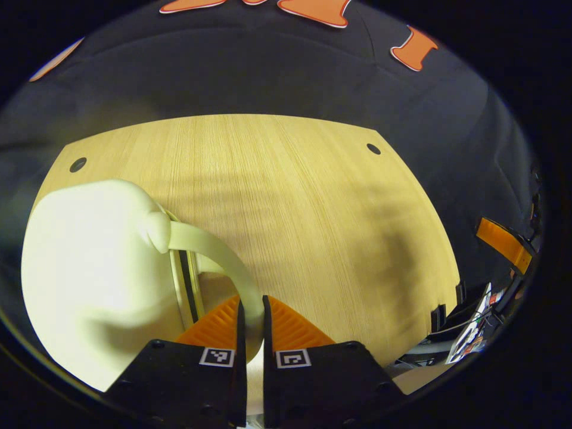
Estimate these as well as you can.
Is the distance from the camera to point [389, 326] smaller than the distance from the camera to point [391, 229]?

Yes

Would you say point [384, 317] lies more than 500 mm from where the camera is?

No

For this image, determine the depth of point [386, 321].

297 mm

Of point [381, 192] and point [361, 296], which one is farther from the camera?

Point [381, 192]

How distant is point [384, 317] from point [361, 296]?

85 mm

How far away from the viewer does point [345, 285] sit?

332 mm

